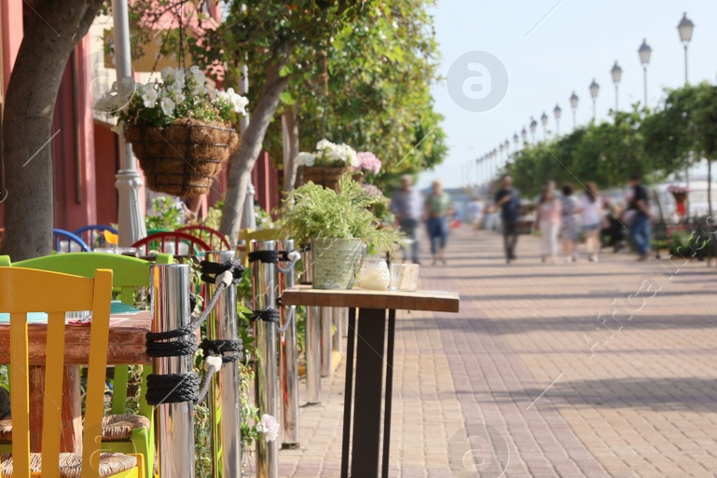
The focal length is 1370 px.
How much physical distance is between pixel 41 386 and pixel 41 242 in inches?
96.9

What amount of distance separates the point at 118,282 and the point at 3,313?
136cm

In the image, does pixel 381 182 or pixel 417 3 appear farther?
pixel 381 182

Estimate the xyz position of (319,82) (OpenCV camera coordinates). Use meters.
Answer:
(-0.47, -1.88, 16.48)

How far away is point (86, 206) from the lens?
18.5 m

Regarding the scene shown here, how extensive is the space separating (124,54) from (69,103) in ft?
31.5

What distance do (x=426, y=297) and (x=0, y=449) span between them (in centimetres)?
175

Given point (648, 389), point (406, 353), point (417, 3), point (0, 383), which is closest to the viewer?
point (0, 383)

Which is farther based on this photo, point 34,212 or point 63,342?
point 34,212

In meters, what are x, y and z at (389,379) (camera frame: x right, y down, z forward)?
(0.13, 0.58, 5.67)

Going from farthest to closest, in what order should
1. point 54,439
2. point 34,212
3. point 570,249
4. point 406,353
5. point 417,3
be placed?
point 570,249
point 417,3
point 406,353
point 34,212
point 54,439

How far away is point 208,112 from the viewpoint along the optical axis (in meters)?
7.90

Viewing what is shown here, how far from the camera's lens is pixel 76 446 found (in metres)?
4.20

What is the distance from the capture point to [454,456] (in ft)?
25.5

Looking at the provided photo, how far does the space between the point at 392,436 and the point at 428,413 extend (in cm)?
85

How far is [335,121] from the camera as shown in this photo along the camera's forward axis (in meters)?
20.8

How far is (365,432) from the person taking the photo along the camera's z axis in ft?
18.1

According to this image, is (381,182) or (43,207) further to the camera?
(381,182)

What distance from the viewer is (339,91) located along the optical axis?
1809 cm

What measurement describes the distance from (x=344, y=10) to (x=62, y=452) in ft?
14.3

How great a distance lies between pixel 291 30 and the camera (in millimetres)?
10423

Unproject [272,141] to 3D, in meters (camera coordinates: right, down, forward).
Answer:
(-1.50, -1.70, 23.83)

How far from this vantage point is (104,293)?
3.55 meters
